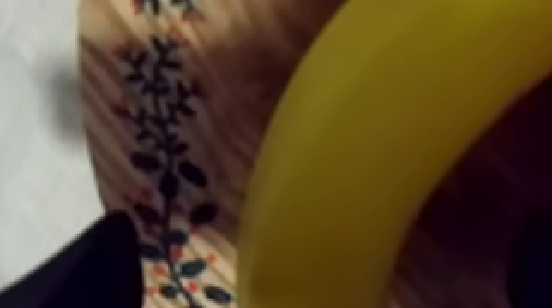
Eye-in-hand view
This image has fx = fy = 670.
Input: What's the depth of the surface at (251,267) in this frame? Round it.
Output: 0.12 m
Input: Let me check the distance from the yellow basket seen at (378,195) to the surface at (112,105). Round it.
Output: I'd need a view that shows the yellow basket, and this one doesn't.
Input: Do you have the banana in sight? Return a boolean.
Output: true
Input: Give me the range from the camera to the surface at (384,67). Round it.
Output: 0.10 m
